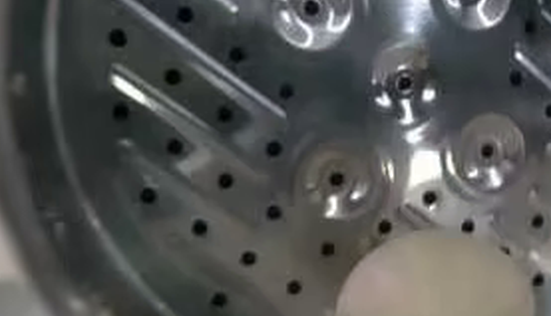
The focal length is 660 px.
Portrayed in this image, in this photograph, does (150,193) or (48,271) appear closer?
(48,271)

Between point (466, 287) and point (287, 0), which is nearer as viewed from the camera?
point (466, 287)

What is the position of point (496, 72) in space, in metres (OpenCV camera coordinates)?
(0.101, -0.040, 0.290)

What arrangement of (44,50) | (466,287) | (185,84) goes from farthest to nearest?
(185,84)
(44,50)
(466,287)

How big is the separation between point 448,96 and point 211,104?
0.10 m

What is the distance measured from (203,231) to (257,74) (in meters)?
0.07

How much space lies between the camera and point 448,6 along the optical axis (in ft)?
0.93

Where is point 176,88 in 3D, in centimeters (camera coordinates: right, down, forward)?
(-3.8, -2.8, 28.3)

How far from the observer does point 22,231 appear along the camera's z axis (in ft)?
0.74

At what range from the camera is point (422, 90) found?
0.29m

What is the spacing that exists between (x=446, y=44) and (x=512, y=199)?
81 mm

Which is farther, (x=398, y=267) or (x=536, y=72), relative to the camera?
(x=536, y=72)

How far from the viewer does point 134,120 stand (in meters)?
0.28

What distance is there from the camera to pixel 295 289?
305mm

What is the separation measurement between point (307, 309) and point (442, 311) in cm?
9.8

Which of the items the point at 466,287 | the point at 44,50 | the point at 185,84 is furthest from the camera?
the point at 185,84

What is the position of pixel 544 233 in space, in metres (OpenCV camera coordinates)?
(0.132, 0.037, 0.304)

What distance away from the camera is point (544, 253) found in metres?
0.30

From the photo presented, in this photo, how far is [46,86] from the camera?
0.26 meters

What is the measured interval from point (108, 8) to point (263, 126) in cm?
7.3

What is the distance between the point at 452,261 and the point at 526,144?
0.336 feet

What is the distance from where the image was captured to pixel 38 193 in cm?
23.8

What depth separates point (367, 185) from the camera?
0.966 feet
